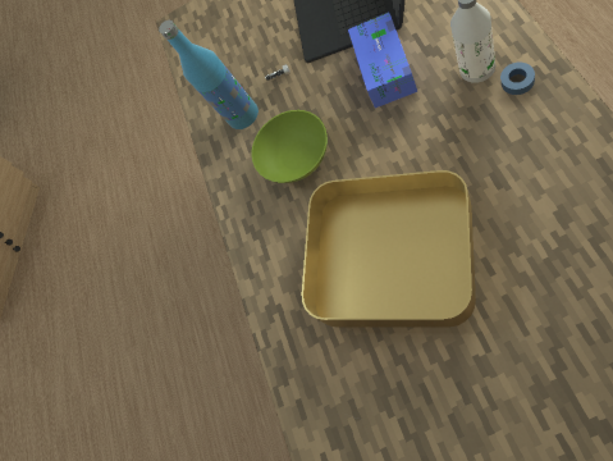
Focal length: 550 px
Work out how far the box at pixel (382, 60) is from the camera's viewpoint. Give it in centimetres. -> 107.3 cm.
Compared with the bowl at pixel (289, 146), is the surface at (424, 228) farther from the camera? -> No.
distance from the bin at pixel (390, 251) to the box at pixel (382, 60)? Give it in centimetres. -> 38.4 cm.
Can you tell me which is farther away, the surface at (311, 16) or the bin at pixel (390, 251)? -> The surface at (311, 16).
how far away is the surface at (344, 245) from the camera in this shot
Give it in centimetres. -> 103.1 cm.
